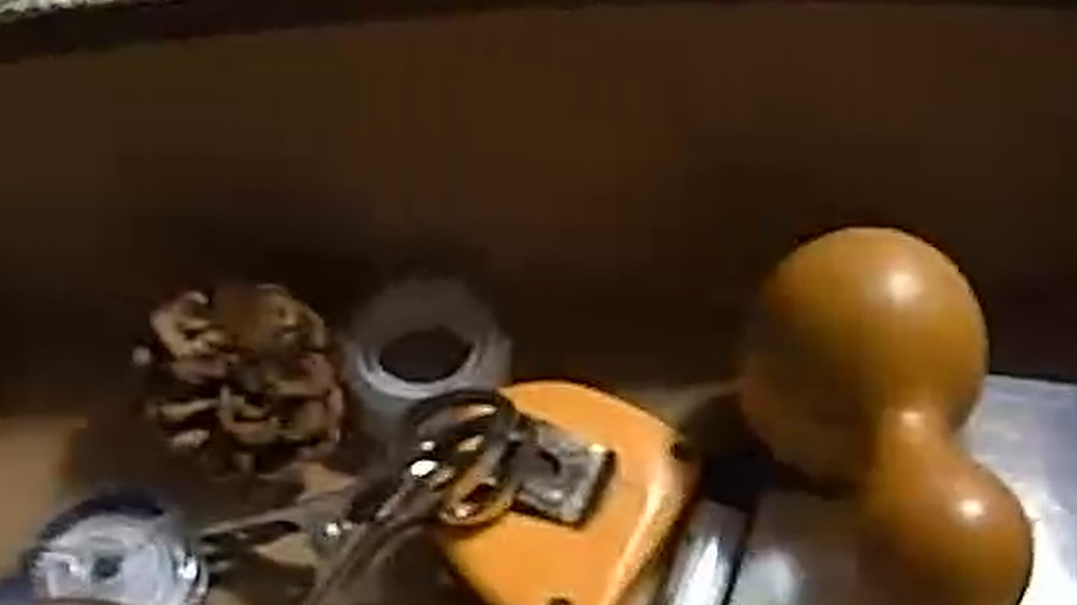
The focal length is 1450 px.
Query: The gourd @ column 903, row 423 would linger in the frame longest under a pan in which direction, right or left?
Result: right
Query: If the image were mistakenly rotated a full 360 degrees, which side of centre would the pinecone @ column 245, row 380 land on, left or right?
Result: left
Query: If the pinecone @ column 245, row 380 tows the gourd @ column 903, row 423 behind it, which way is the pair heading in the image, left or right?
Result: left
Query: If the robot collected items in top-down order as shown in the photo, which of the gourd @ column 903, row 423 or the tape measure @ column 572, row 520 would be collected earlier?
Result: the gourd
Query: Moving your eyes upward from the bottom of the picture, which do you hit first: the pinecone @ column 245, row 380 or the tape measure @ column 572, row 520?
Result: the tape measure
